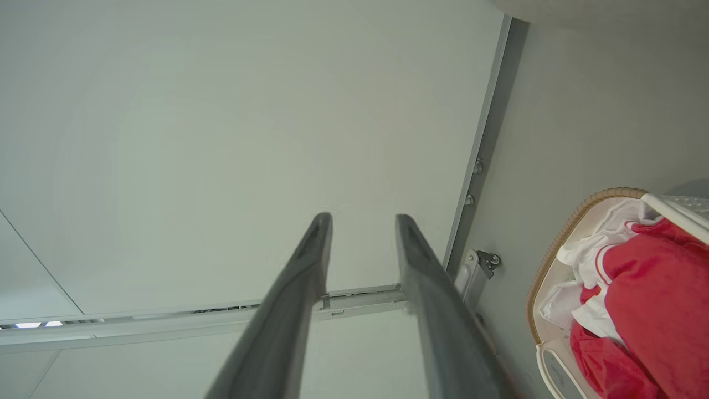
please estimate depth for the surface at (138, 113)
Answer in a sentence.
In this image, the depth of the surface at (138, 113) is roughly 537 mm.
Depth-wise, how much farther is the surface at (545, 245) than the surface at (607, 73)? Answer in a sentence.
How much farther the surface at (545, 245) is than the surface at (607, 73) from the camera: 156 mm.
Which object lies further away from the lens, the surface at (610, 292) or the surface at (132, 25)? Answer in a sentence.
Between the surface at (610, 292) and the surface at (132, 25), the more distant from the lens is the surface at (132, 25).
If you measured straight from the surface at (162, 29) to the surface at (404, 25) with a ruler, what would you get? Answer in a sentence.
The surface at (162, 29) and the surface at (404, 25) sit about 454 mm from each other.
What is the distance between the camera and the surface at (162, 29)? Answer in a sentence.
From the lens, the surface at (162, 29) is about 478 mm away.
